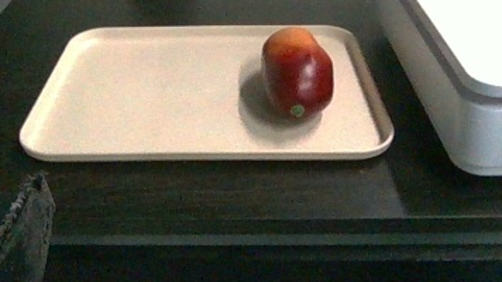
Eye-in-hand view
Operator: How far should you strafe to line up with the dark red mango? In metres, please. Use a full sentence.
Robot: The left-right offset of the dark red mango with respect to the end effector is 0.046 meters right.
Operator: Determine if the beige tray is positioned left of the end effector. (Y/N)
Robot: Y
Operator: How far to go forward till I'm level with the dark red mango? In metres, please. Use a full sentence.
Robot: The approach depth from the fingertips to the dark red mango is about 0.321 meters.
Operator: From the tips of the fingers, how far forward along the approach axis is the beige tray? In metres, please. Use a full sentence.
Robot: Along where the gripper points, the separation between its tips and the beige tray is 0.363 meters.
